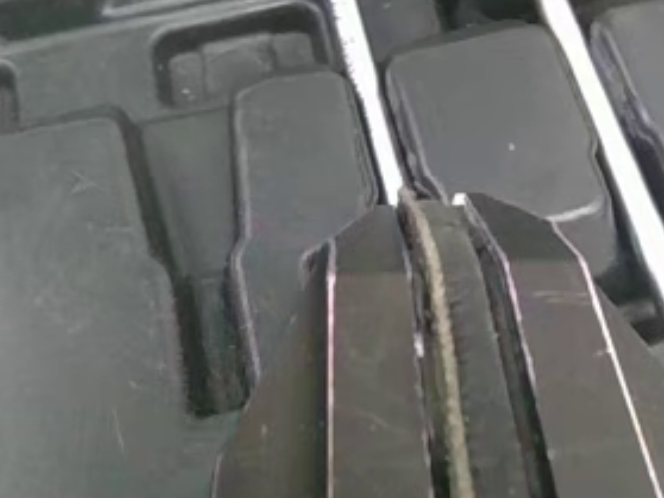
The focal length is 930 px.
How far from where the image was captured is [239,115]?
0.115 m

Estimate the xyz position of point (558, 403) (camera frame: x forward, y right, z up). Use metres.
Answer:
(0.066, 0.016, -0.011)

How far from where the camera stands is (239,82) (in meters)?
0.131

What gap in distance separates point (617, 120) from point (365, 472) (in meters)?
0.066

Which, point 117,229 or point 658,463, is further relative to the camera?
point 117,229

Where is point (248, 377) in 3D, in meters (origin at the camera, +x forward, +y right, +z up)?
(0.103, -0.009, -0.013)

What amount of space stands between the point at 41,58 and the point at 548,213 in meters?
0.073

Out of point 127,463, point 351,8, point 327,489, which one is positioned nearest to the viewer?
point 327,489

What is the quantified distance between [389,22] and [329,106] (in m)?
0.026

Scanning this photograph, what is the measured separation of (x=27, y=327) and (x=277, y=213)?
0.030 metres

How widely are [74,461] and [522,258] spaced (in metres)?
0.053

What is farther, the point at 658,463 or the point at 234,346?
the point at 234,346

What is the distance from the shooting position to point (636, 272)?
0.358 feet

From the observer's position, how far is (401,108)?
11.4 cm

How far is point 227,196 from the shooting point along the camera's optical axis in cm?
11.5

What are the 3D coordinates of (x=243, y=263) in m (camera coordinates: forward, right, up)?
(0.106, -0.010, -0.001)

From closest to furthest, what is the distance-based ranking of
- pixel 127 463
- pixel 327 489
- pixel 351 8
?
pixel 327 489 < pixel 127 463 < pixel 351 8

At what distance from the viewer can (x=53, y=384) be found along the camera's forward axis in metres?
0.105

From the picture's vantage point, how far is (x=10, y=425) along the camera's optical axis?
0.104 meters

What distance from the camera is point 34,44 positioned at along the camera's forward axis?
0.132 metres

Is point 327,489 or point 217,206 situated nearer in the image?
point 327,489

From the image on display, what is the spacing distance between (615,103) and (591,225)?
0.017m

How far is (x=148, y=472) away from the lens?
0.100 metres
